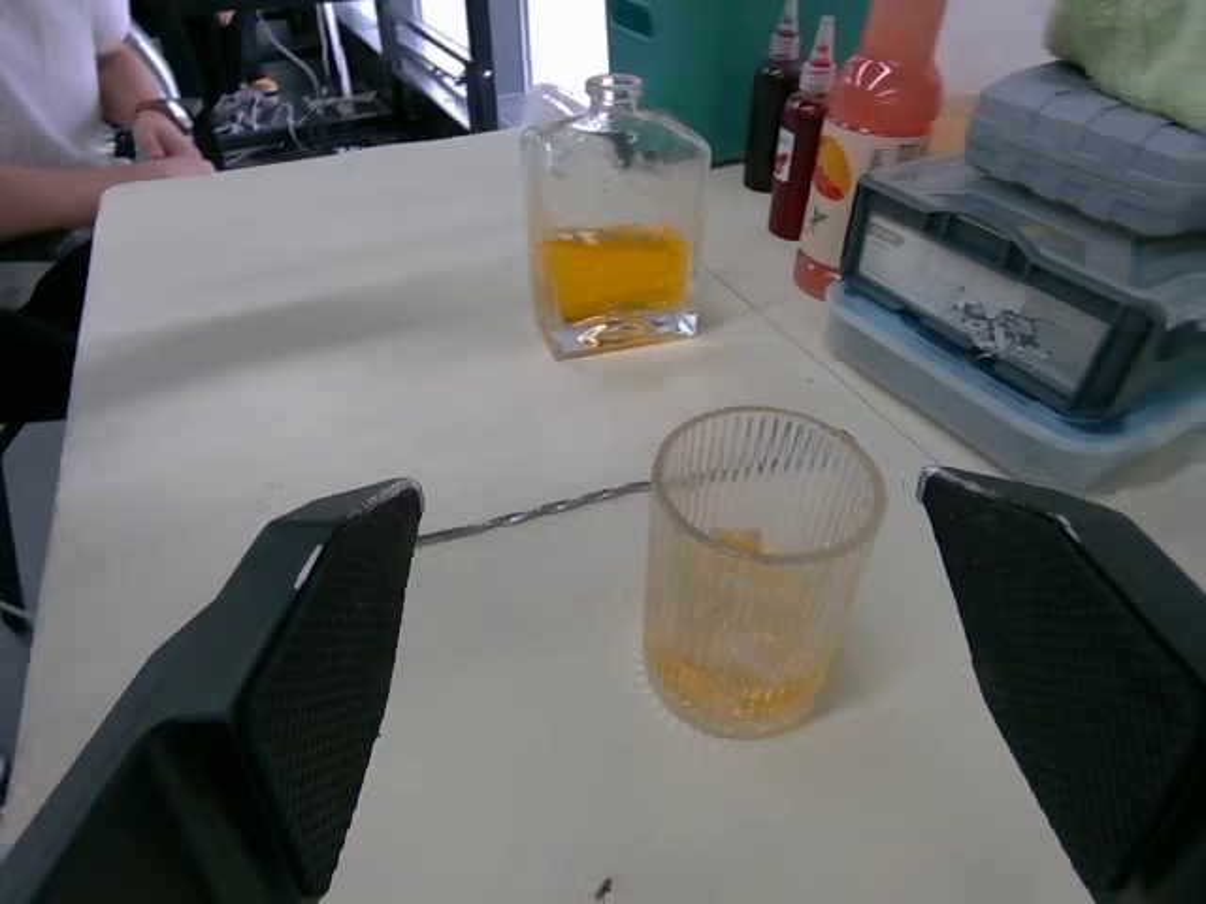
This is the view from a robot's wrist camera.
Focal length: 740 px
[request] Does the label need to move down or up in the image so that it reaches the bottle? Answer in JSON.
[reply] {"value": "up"}
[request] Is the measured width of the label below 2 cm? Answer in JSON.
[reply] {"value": false}
